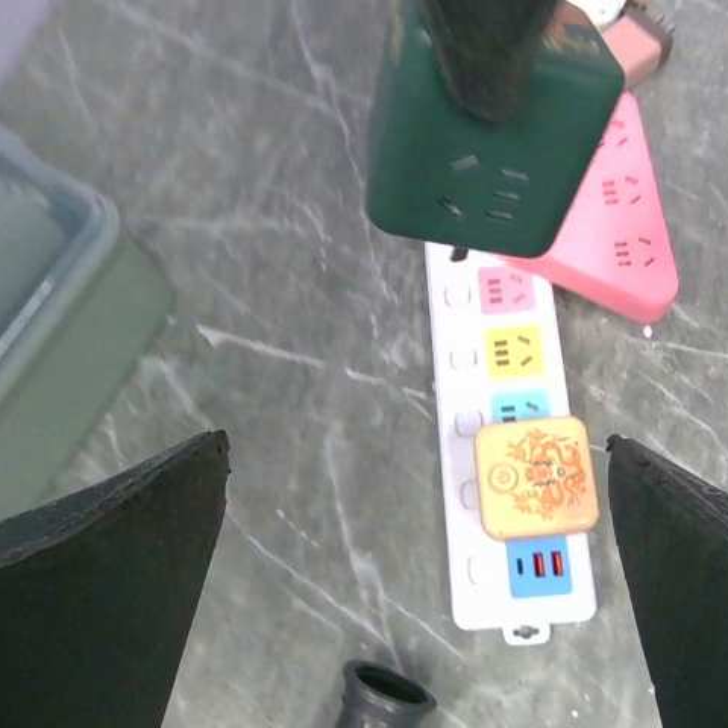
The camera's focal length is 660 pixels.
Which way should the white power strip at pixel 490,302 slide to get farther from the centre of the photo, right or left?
Right
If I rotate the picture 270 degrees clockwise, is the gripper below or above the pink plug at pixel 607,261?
Below
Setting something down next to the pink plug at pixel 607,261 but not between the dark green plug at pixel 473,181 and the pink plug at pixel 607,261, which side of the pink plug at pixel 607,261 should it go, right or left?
Right
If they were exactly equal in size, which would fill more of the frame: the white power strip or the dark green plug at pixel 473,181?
The dark green plug
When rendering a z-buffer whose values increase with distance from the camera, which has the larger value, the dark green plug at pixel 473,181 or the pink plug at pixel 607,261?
The pink plug
